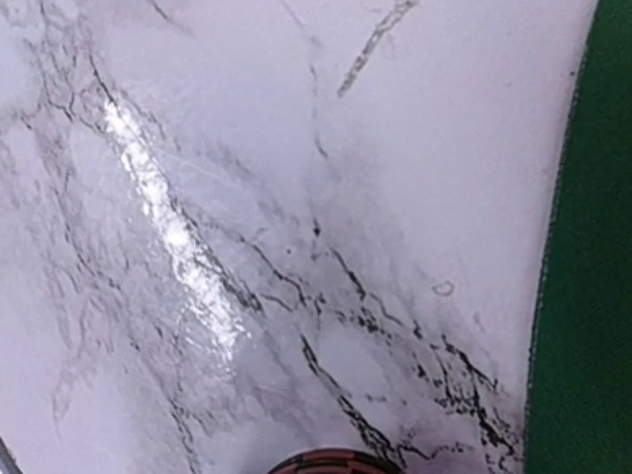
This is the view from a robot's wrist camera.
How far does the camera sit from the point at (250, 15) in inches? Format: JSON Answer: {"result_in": 4.0}
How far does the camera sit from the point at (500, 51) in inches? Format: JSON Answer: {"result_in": 3.8}
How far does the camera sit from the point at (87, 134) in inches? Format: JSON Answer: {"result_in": 4.3}
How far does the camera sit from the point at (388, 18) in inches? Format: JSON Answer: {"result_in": 3.9}
